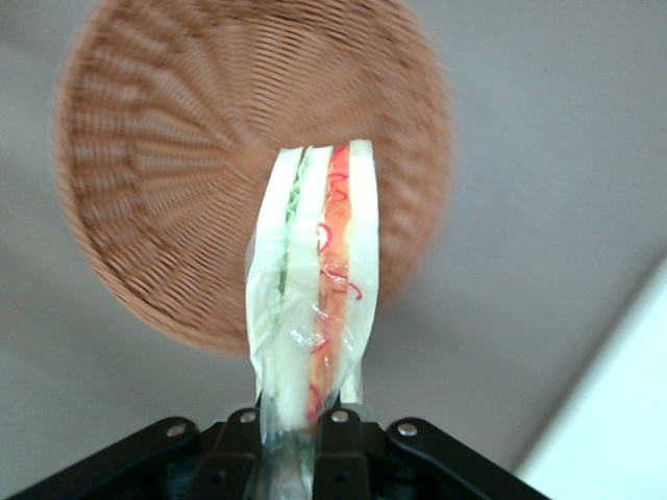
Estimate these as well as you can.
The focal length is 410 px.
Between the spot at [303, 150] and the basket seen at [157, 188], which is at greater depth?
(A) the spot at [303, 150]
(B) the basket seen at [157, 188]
B
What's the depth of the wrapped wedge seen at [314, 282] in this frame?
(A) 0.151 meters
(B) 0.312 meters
A
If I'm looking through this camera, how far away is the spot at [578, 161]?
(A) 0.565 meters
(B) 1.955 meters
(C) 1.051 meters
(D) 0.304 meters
D
